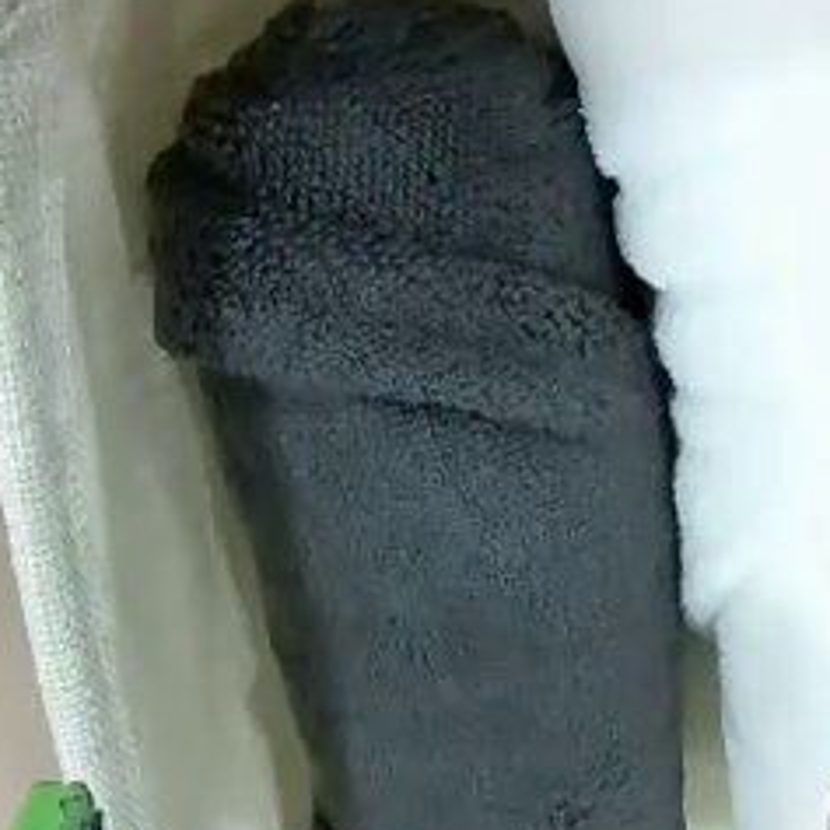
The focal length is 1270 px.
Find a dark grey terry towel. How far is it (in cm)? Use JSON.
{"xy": [390, 274], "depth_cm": 17.3}
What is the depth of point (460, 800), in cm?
22.3
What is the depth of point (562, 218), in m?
0.177
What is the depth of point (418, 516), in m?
0.191
